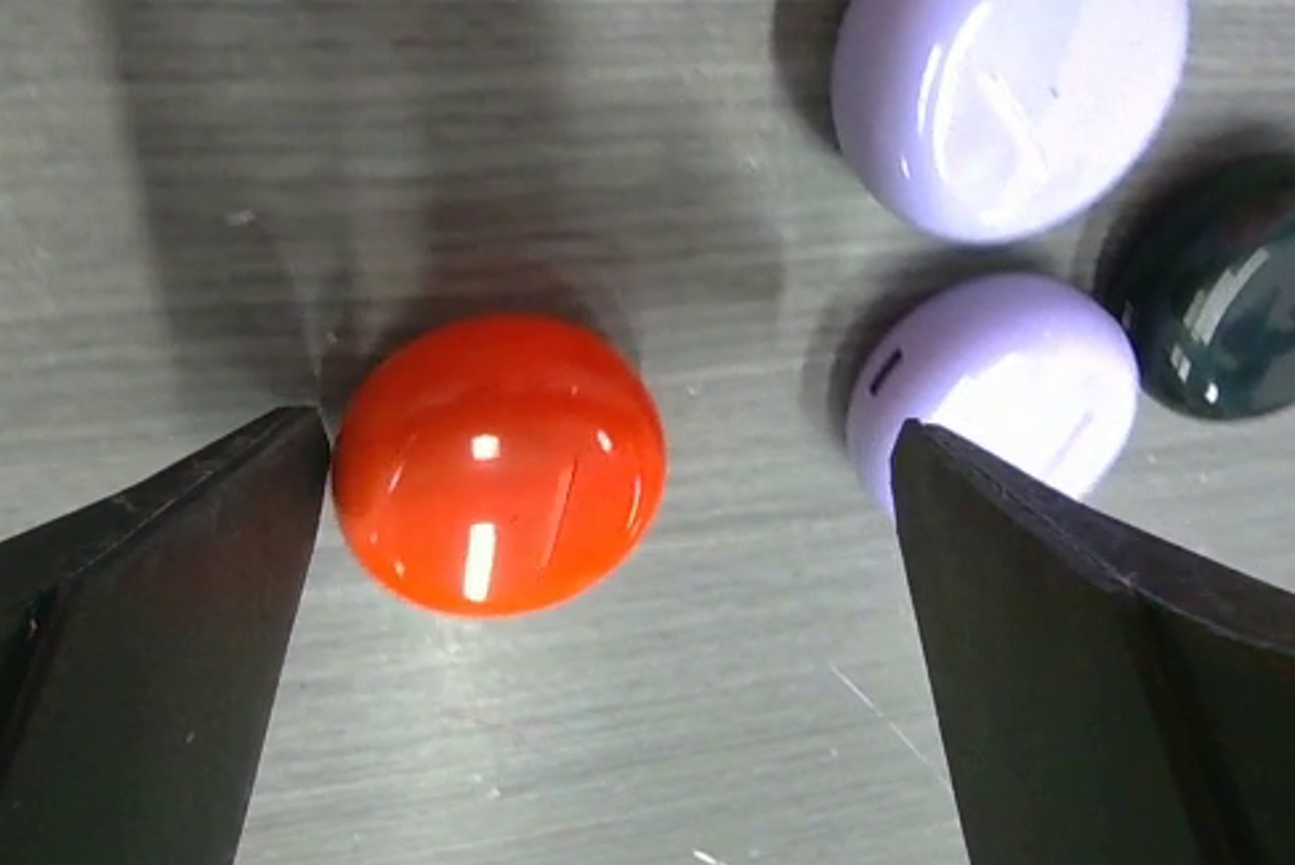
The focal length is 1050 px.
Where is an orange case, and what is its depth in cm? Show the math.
Pixel: (495, 461)
Edges: (338, 505), (658, 425)
Span in pixels = sqrt((658 - 338)^2 + (505 - 425)^2) = 330 px
Actual span ≈ 4.6 cm
Depth = focal length * actual span / span in pixels = 1050 * 4.6 / 330 = 14.6 cm
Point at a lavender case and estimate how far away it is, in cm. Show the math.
Pixel: (1022, 384)
Edges: (852, 402), (1138, 378)
Span in pixels = sqrt((1138 - 852)^2 + (402 - 378)^2) = 287 px
Actual span ≈ 4.7 cm
Depth = focal length * actual span / span in pixels = 1050 * 4.7 / 287 = 17.2 cm
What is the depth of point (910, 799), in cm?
25.3
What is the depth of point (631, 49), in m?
0.139
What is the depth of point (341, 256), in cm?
14.3
